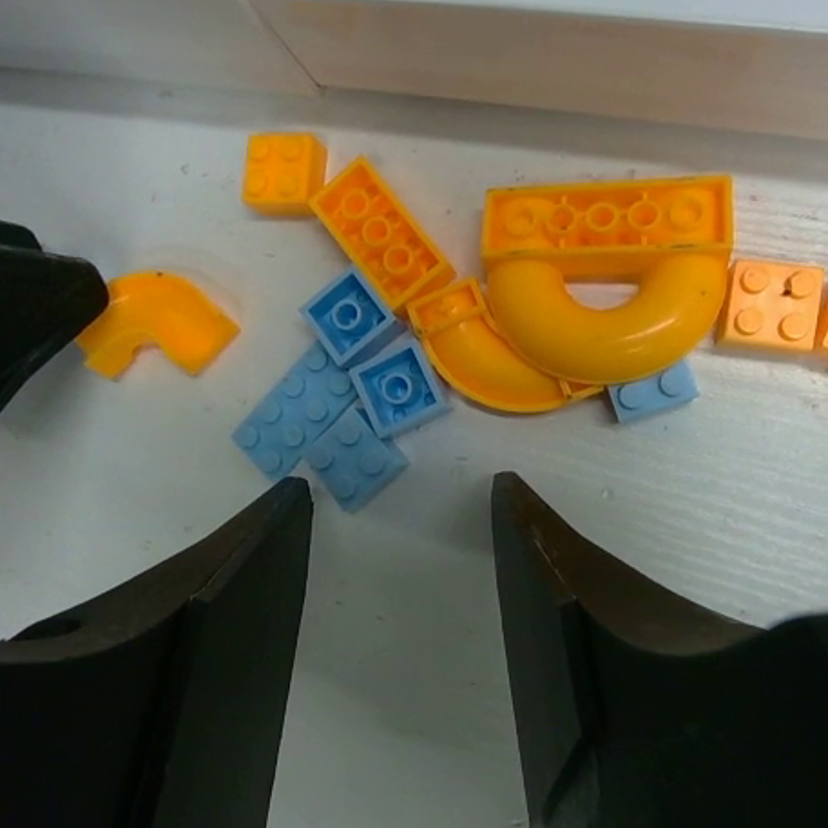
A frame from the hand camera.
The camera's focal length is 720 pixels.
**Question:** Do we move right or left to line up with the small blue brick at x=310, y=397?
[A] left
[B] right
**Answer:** [A] left

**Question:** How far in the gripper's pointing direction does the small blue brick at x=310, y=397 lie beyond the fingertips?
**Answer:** 2.4 cm

